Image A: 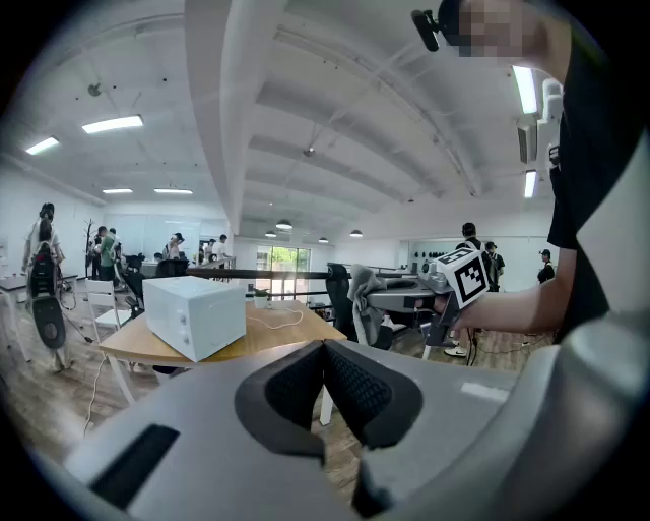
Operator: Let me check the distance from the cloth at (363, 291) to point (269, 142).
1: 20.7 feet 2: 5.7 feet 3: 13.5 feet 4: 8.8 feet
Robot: 3: 13.5 feet
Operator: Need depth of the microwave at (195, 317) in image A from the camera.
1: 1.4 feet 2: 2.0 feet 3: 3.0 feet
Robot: 1: 1.4 feet
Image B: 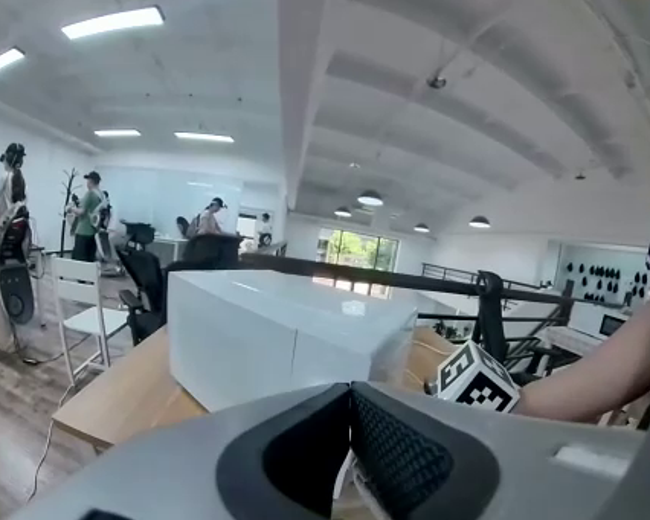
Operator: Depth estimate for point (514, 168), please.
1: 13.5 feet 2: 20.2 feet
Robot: 1: 13.5 feet
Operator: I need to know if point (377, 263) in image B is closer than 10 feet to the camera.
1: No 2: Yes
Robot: 1: No
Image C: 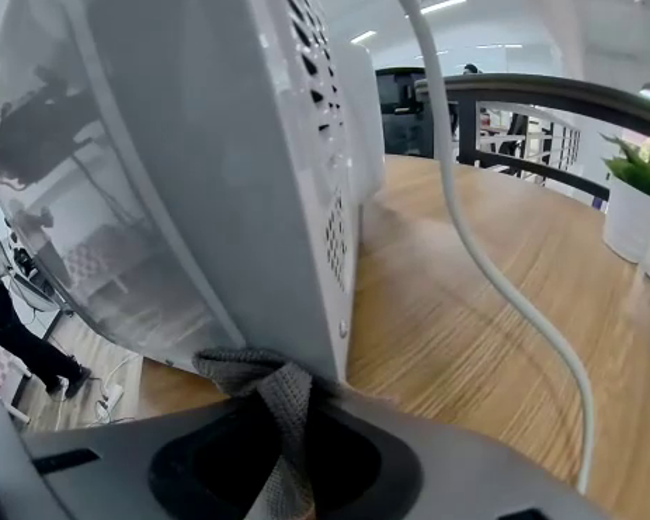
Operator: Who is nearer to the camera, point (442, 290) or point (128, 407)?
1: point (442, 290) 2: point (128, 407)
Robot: 1: point (442, 290)
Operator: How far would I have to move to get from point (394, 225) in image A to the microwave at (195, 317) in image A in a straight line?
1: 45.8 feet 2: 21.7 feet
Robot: 2: 21.7 feet
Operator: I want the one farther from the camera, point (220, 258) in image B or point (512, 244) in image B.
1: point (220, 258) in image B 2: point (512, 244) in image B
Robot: 2: point (512, 244) in image B
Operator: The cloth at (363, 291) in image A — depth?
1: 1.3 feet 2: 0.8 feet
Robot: 2: 0.8 feet
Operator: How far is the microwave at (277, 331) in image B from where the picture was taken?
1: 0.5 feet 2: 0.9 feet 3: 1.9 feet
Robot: 2: 0.9 feet
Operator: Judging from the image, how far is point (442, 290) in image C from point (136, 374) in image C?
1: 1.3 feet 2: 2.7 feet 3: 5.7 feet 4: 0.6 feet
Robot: 3: 5.7 feet
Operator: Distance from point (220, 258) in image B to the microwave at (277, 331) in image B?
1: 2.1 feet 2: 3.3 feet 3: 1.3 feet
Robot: 2: 3.3 feet
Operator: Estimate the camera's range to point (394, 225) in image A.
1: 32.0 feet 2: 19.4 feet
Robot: 2: 19.4 feet
